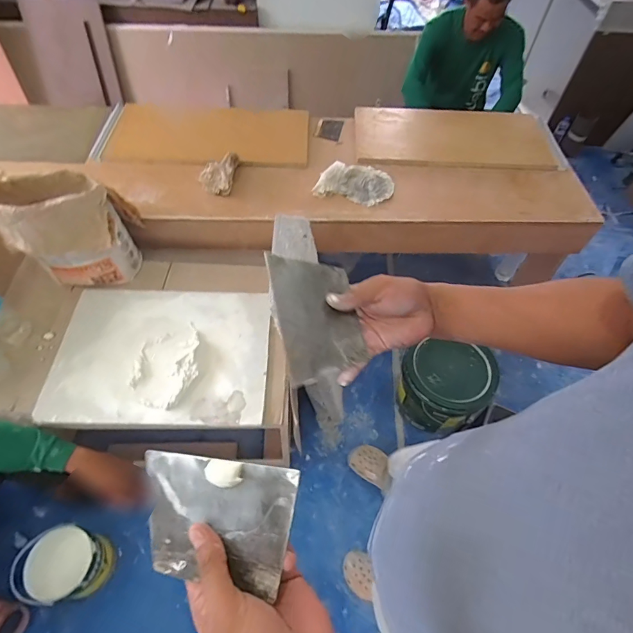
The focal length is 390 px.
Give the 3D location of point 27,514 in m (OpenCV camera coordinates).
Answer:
(-0.956, 0.656, 1.294)

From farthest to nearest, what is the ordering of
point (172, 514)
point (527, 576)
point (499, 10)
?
1. point (499, 10)
2. point (172, 514)
3. point (527, 576)

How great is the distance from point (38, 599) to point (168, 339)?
75.1 centimetres

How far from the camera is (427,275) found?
77.58 inches

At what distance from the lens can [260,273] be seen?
3.936 feet

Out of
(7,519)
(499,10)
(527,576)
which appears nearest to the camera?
(527,576)

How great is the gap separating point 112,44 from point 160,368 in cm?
199.0

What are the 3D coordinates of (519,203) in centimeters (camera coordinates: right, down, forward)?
(69.2, -38.7, 133.6)

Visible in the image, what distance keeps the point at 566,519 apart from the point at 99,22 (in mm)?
2687

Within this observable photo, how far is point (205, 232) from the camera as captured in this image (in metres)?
1.237

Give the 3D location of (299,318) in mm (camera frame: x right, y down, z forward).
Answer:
(-18, 2, 408)

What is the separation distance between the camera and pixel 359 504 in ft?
4.369

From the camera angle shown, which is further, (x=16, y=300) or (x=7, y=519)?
(x=7, y=519)

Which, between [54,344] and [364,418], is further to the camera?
[364,418]

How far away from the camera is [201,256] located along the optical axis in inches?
50.30

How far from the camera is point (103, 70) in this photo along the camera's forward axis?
213.3cm

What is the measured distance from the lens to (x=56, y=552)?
107.0 cm

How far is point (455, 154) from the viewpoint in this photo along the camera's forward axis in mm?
1427

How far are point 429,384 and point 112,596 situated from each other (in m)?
1.220

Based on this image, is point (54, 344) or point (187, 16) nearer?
point (54, 344)

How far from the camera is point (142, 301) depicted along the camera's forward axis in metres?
1.131

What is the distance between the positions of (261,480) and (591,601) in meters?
0.207

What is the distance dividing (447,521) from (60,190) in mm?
1135
